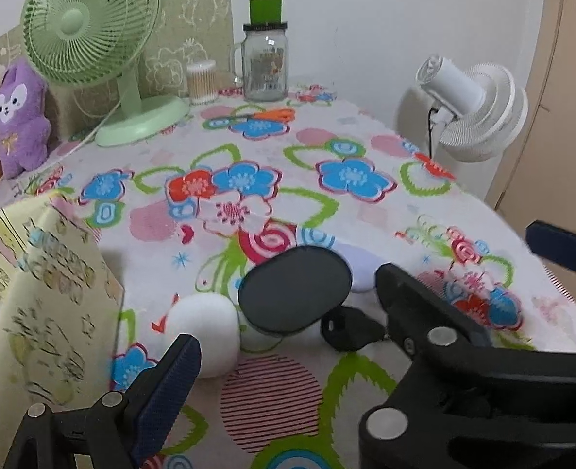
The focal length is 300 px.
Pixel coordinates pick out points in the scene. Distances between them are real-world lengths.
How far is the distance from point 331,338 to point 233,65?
566mm

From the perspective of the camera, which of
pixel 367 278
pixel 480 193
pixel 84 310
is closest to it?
pixel 84 310

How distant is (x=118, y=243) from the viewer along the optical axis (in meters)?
0.237

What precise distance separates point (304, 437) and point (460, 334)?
0.114 m

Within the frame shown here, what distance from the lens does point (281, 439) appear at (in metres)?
0.130

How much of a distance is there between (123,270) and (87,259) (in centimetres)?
6.6

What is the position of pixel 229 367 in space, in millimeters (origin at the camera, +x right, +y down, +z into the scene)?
(-33, 74, 154)

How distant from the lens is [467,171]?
1.029m

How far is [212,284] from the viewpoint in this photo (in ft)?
0.672

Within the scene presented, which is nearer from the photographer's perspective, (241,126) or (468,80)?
(241,126)

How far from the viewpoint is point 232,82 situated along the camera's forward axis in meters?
0.559

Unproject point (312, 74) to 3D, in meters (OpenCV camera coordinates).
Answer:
(0.050, -0.363, 0.608)

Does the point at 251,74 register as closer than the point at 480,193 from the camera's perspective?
Yes

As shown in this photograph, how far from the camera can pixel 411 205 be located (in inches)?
10.55

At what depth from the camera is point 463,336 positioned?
0.192 ft

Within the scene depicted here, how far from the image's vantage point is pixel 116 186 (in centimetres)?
30.7

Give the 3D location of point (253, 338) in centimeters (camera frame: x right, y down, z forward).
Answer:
(-2.2, 6.3, 17.5)

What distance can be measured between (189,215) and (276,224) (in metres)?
0.080

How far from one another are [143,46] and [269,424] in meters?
0.427

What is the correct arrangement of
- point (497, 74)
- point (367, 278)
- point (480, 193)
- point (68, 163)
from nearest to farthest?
point (367, 278) → point (68, 163) → point (497, 74) → point (480, 193)

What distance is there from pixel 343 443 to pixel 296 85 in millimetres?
592

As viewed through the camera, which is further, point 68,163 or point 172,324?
point 68,163

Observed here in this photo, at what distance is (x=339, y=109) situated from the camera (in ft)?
1.475
